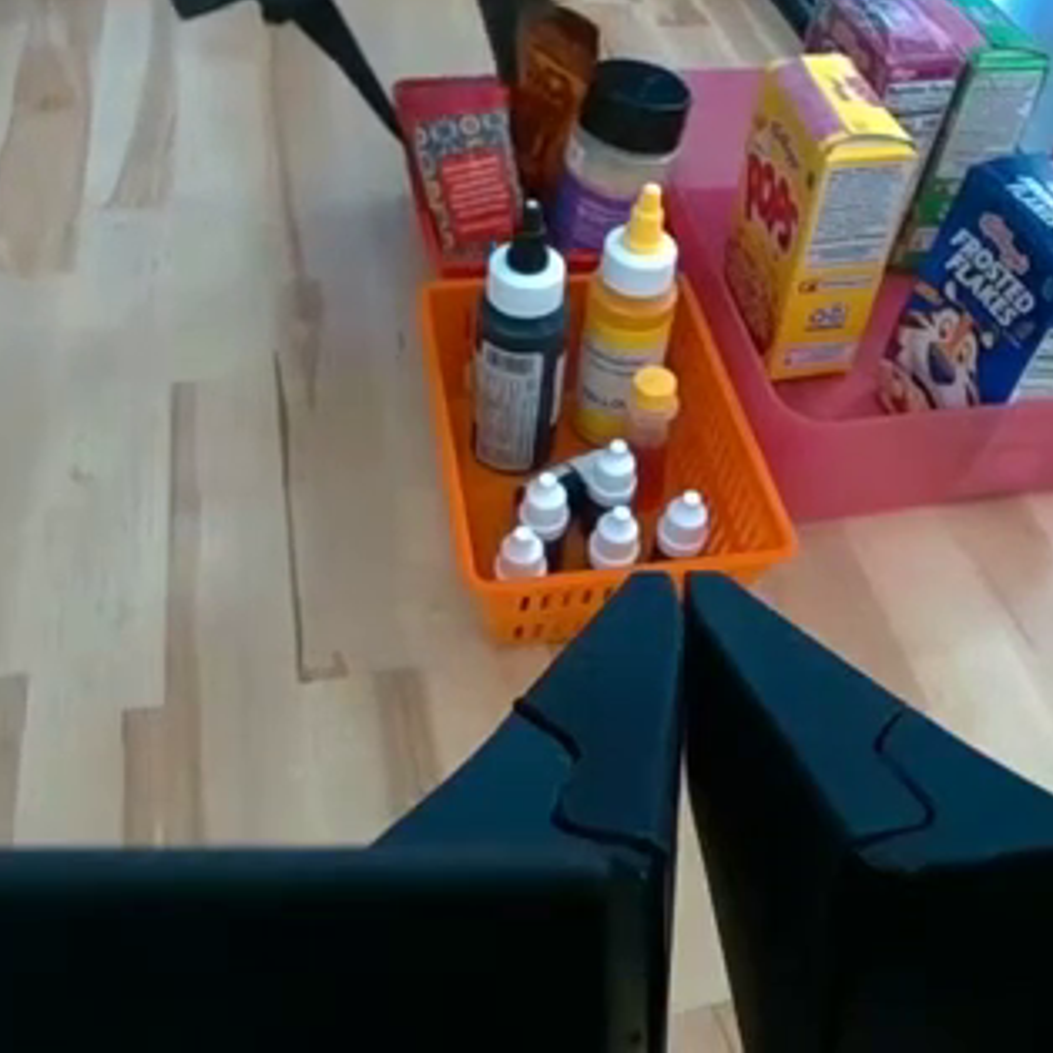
Given that the pink tray seen at column 860, row 461 won't move, must the jar go left or right to reach it? right
Keeping the blue carton seen at column 1031, row 286 where it is, which way must the orange tray seen at column 541, row 612 be moved to reach it, right or left? right
Which direction in the image, down or up, should the jar be moved toward the orange tray seen at column 541, row 612? down
Compared to the jar, is the pink tray seen at column 860, row 461 down or up on screen? down
width of the jar more than 0.7 in? (Y/N) Y
